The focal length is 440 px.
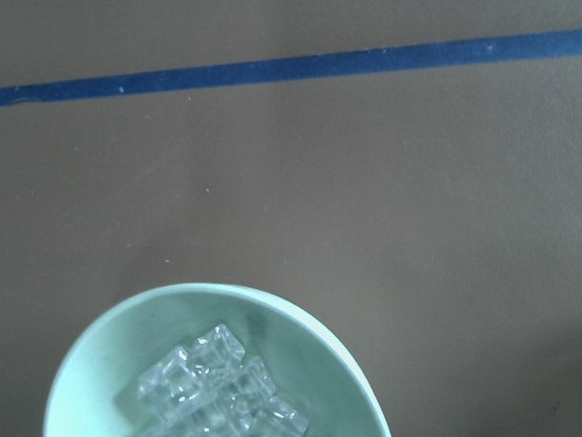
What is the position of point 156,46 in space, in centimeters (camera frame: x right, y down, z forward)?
(-6.5, -8.3, 21.5)

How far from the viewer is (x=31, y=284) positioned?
0.237 m

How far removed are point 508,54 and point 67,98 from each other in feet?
0.682

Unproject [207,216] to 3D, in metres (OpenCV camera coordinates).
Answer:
(-0.040, -0.001, 0.215)

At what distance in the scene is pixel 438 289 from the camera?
0.196 metres

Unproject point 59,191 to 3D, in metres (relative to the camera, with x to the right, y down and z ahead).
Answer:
(-0.120, -0.014, 0.231)

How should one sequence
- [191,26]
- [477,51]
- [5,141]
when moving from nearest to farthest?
[477,51]
[191,26]
[5,141]

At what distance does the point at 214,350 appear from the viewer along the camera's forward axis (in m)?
0.205

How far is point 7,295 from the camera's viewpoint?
0.791 ft

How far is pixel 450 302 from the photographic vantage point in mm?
195

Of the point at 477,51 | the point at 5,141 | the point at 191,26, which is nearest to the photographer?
the point at 477,51

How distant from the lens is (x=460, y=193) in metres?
0.191

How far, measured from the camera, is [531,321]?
18.9cm

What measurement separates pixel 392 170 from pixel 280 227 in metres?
0.057

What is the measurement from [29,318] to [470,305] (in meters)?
0.224

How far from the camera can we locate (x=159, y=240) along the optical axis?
0.221 meters

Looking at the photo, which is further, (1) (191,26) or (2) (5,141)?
(2) (5,141)

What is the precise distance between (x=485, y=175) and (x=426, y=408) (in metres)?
0.107

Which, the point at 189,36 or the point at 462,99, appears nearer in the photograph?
the point at 462,99

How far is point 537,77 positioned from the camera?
0.182m

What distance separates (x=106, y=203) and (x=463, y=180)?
171 mm

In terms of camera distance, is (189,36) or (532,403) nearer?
(532,403)

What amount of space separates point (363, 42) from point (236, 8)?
0.061 metres
